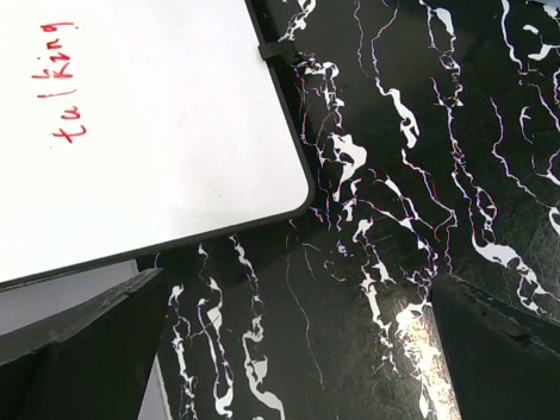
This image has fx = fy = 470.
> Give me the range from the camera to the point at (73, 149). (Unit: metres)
Estimated at 0.340 metres.
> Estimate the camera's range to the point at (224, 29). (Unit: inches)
Depth: 15.7 inches.
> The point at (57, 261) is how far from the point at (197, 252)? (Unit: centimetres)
My estimate is 14.5 centimetres.
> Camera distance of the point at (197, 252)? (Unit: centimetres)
43.8 centimetres, roughly.
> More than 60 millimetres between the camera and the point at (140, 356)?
Yes
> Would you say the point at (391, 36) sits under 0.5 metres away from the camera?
Yes
